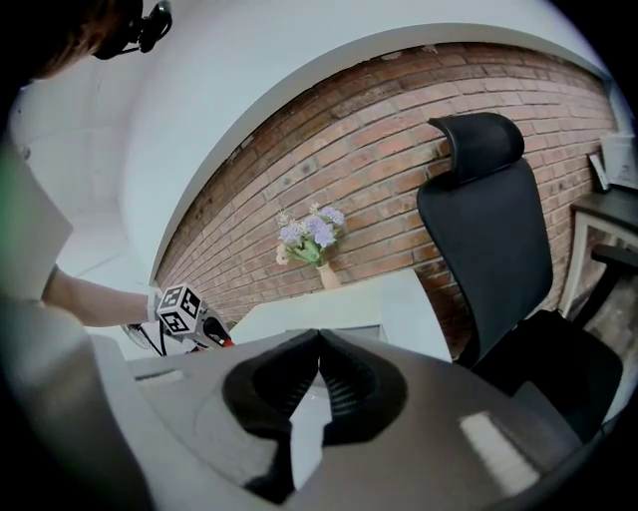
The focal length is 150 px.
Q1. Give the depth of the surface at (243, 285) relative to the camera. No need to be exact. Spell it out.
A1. eight hundred seven millimetres

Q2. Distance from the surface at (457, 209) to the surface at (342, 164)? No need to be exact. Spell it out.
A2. three hundred forty-eight millimetres

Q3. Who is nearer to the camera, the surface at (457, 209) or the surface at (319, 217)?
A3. the surface at (457, 209)

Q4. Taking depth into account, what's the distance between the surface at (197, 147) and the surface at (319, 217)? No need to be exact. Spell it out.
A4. five hundred sixty-two millimetres

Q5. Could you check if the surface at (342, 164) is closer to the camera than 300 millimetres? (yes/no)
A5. no

